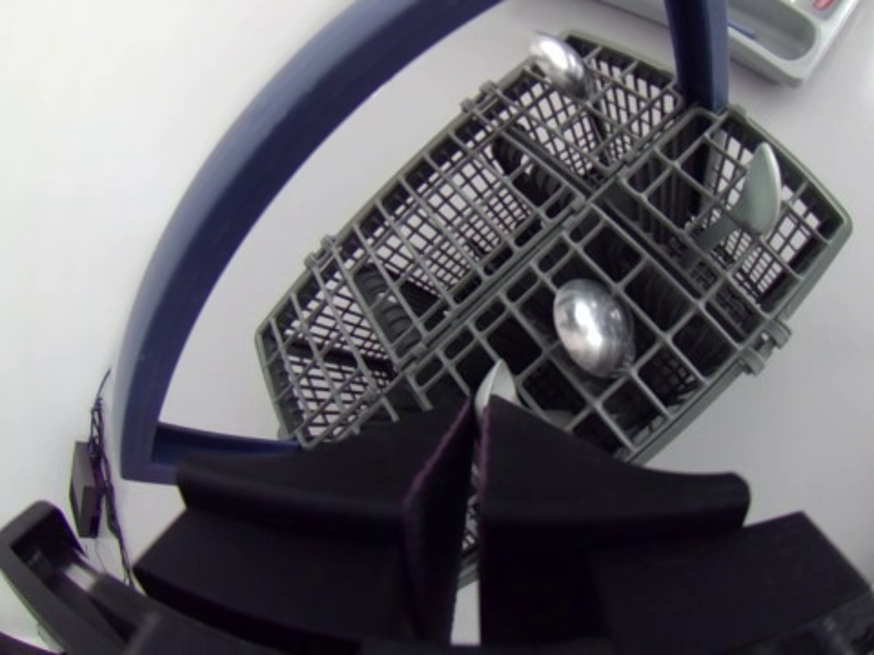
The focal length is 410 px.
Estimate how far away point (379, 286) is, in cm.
16.8
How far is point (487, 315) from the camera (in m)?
0.14
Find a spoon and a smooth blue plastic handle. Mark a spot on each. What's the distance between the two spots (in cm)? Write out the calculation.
Spoon: pixel (590, 317), depth ≈ 10.7 cm
Smooth blue plastic handle: pixel (385, 30), depth ≈ 4.5 cm
Gap in the image plane ≈ 5.7 cm
Depth gap = 10.7 − 4.5 = 6.2 cm
Straight-line distance = √(gap in the image plane² + depth gap²) = √(5.7² + 6.2²) = 8.4 cm
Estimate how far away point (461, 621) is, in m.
0.21
